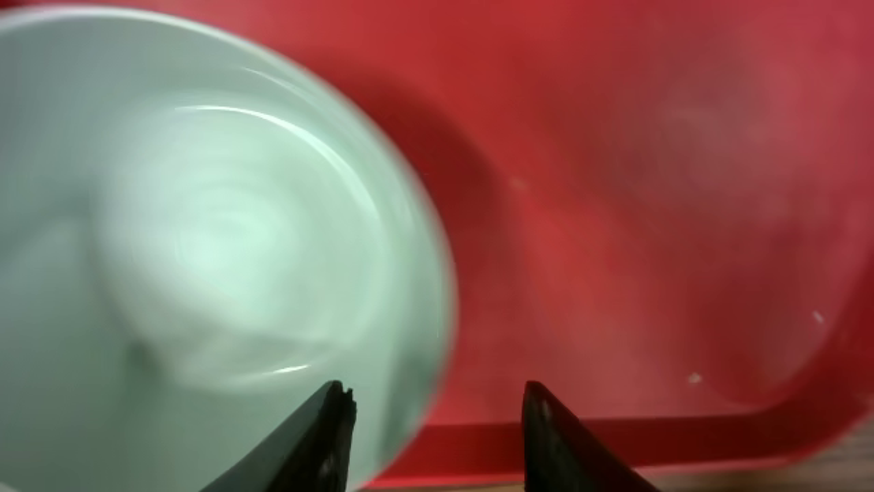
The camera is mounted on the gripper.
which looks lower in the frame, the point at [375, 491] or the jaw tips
the point at [375, 491]

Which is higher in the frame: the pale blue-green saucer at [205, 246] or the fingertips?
the pale blue-green saucer at [205, 246]

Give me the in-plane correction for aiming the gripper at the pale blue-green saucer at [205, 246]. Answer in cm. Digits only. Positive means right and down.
[-7, -1]

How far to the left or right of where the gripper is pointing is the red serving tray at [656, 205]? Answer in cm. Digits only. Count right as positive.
7

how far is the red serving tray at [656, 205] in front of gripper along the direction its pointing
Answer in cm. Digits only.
7

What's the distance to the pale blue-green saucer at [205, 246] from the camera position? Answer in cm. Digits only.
13

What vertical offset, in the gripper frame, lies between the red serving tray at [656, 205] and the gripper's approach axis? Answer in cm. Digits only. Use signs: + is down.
-2

